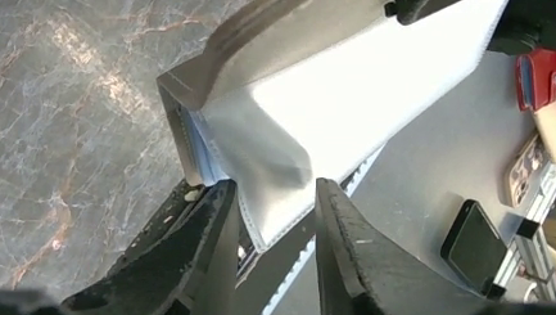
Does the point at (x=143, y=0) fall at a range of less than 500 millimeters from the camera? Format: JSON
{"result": true}
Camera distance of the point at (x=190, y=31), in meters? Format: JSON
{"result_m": 0.354}
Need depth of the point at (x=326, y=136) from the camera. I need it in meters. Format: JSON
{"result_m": 0.146}
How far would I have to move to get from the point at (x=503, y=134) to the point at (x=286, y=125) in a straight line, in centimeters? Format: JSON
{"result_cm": 64.6}
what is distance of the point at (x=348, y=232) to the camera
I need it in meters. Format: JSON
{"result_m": 0.105}
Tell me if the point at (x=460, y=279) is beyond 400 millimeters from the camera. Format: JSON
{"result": true}
